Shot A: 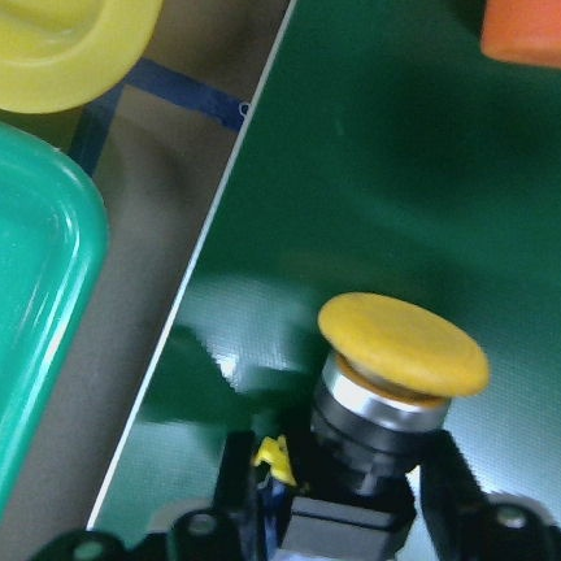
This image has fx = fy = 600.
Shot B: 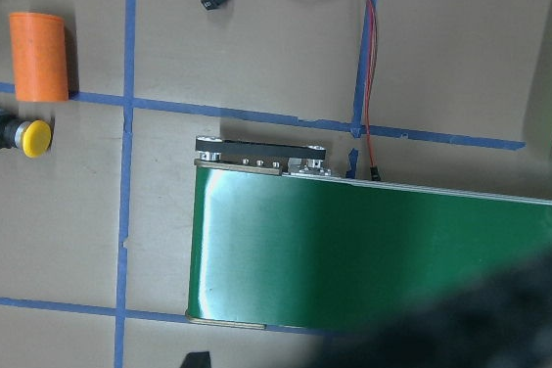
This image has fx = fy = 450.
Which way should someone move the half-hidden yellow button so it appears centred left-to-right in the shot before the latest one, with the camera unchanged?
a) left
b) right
a
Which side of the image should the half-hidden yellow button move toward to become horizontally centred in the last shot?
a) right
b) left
a
